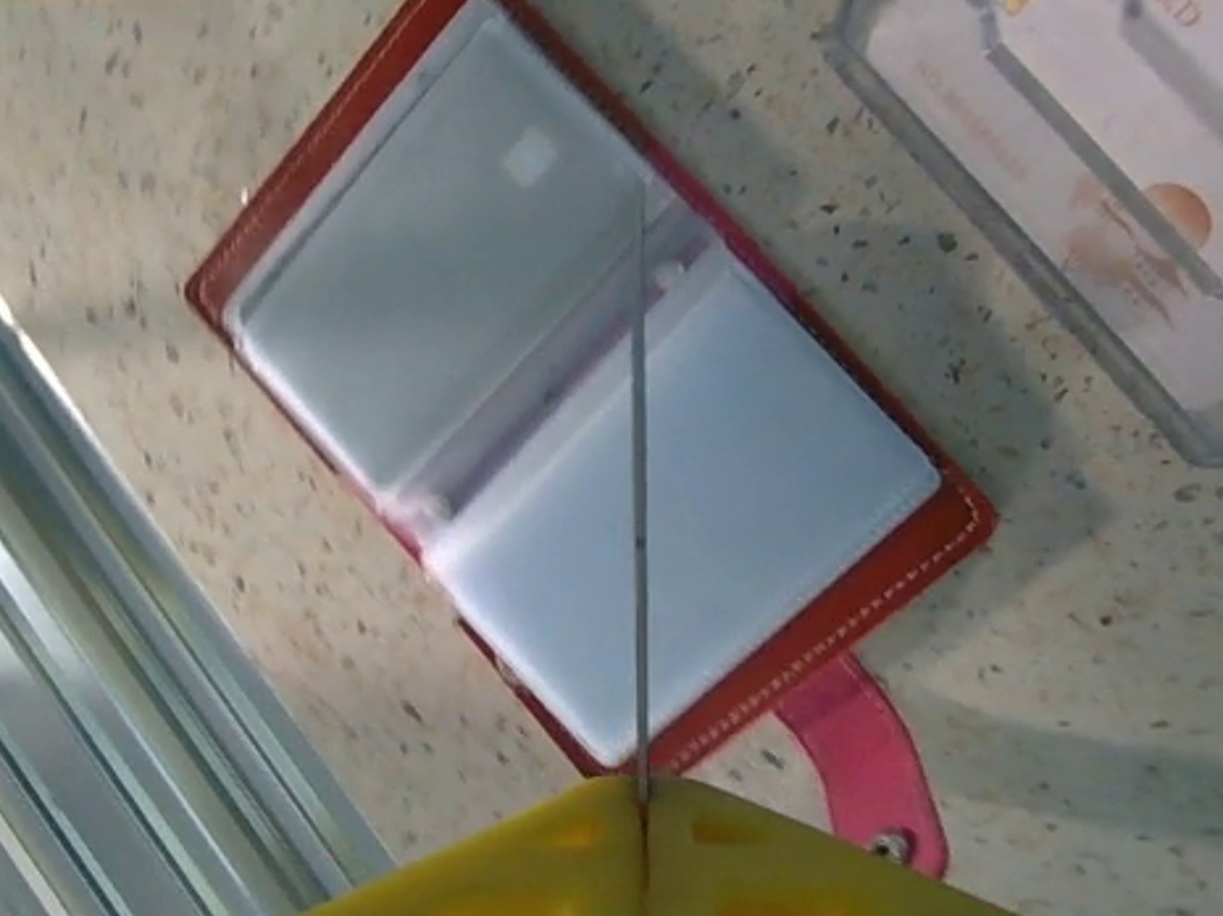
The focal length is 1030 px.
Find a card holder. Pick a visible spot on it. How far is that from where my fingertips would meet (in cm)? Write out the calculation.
Where the fingertips would meet: at (647, 833), depth ≈ 9.3 cm
Card holder: at (422, 288), depth ≈ 21.7 cm
Ahead = object depth − fingertip depth = 21.7 − 9.3 = 12.4 cm
Right of the fingertips ≈ -4.6 cm
Down from the fingertips ≈ -6.9 cm
Total distance = √(ahead² + right² + down²) = √(12.4² + (-4.6)² + (-6.9)²) = 14.9 cm
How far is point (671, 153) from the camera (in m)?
0.205
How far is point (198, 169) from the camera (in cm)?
24.1
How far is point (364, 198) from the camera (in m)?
0.218
